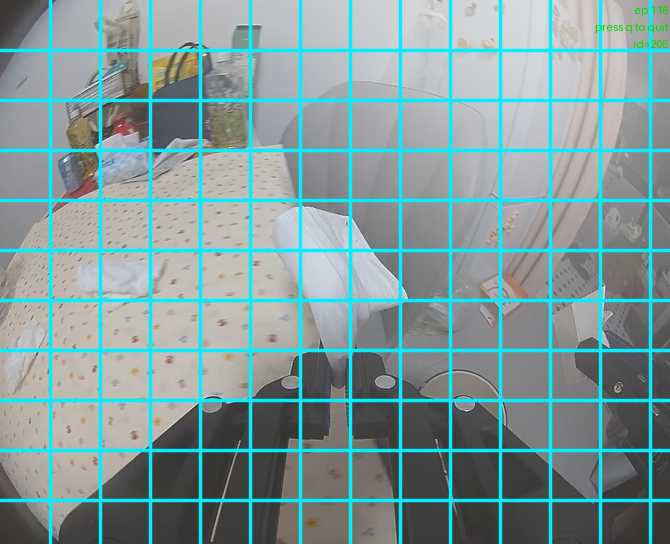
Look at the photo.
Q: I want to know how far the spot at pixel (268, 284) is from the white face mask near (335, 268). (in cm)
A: 13.7 centimeters.
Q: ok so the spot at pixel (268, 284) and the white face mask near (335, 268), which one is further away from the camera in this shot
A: The spot at pixel (268, 284).
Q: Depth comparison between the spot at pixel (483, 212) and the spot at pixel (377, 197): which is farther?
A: The spot at pixel (483, 212).
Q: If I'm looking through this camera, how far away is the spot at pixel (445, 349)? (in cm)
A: 98.0 centimeters.
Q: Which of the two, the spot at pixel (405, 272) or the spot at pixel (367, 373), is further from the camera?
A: The spot at pixel (405, 272).
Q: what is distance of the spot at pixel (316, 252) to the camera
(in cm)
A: 11.5 centimeters.
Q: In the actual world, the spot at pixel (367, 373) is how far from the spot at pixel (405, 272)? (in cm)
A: 41.6 centimeters.
